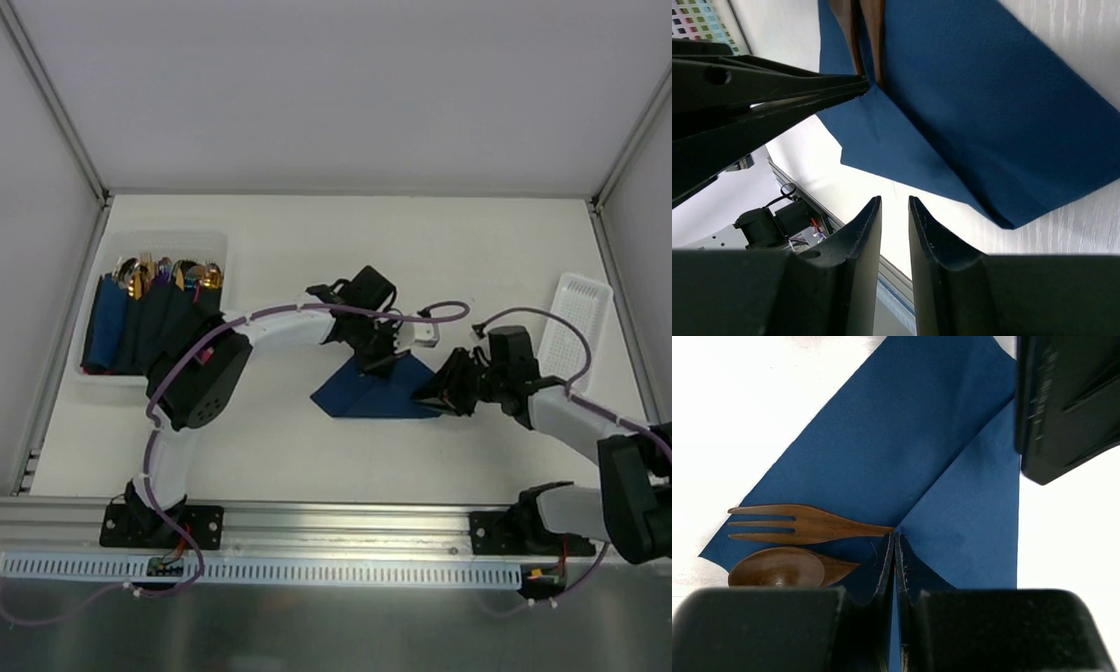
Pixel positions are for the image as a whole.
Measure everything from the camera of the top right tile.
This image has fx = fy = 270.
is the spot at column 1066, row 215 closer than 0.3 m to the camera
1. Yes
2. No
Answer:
1
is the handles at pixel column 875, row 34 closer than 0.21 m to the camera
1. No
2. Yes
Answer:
2
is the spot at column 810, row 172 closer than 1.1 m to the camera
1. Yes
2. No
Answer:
1
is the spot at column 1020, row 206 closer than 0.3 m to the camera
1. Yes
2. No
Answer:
1
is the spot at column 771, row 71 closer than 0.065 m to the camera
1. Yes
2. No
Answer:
2
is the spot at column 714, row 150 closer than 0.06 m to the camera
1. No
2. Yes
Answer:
1
